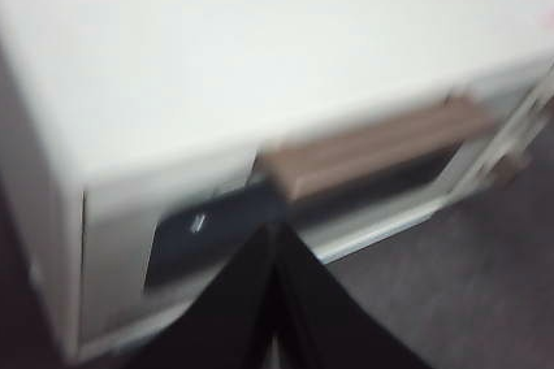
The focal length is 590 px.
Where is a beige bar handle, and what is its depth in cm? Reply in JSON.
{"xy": [307, 169], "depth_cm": 24.7}
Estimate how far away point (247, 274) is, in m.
0.098
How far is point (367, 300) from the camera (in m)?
0.434
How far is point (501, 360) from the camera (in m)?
0.425
